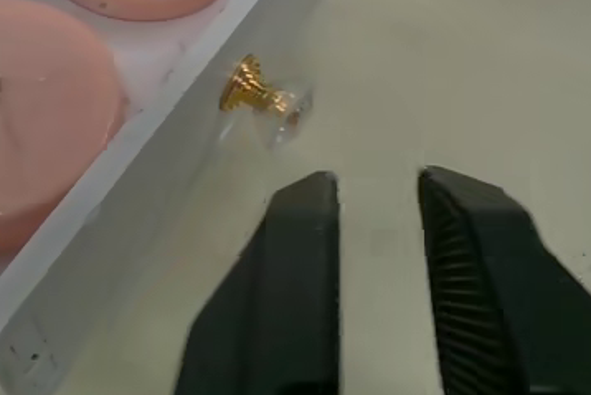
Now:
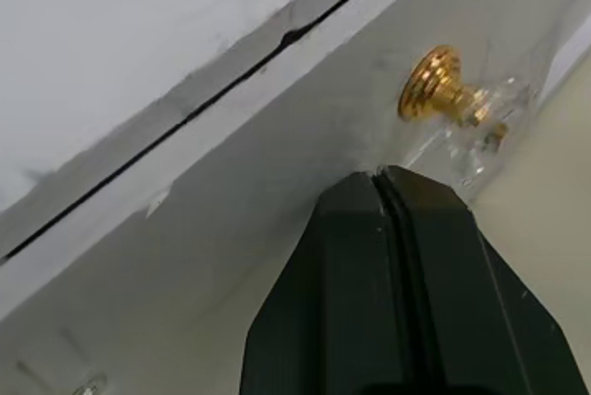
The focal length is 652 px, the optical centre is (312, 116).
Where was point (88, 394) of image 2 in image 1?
on the gripper
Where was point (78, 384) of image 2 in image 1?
on the gripper
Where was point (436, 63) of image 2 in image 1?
moved
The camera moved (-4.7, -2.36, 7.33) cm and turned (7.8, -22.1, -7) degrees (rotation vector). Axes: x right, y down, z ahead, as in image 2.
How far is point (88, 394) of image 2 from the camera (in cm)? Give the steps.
Match in image 1: it moves with the camera, so can't triangulate
Depth by eye ≈ 7.0 cm
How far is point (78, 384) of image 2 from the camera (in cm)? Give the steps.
Match in image 1: it moves with the camera, so can't triangulate
Depth by eye ≈ 6.8 cm
